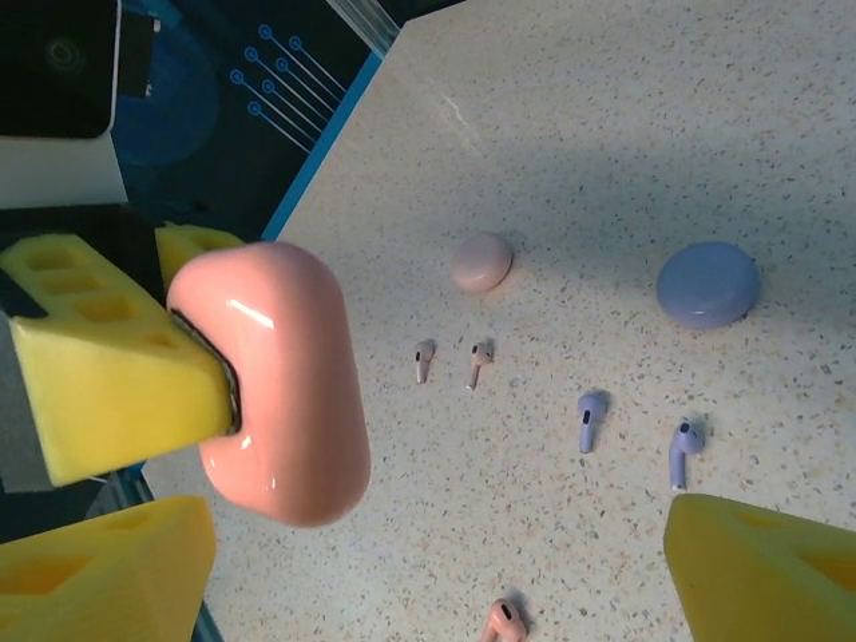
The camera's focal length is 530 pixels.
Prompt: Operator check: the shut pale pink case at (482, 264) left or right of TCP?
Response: right

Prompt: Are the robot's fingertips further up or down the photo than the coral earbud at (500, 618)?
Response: Up.

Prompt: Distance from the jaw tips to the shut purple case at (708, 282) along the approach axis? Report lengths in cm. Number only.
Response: 18.4

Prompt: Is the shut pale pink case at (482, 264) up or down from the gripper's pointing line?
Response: down

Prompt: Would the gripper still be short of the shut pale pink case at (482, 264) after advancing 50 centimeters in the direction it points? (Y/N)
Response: N.

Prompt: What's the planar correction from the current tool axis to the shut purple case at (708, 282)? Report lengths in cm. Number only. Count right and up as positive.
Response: [+14.2, -2.7]

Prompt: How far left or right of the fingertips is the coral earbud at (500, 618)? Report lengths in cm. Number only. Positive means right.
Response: +3.5

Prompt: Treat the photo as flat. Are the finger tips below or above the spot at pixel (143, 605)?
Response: Above.

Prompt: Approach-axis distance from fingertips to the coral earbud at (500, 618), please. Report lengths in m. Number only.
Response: 0.106

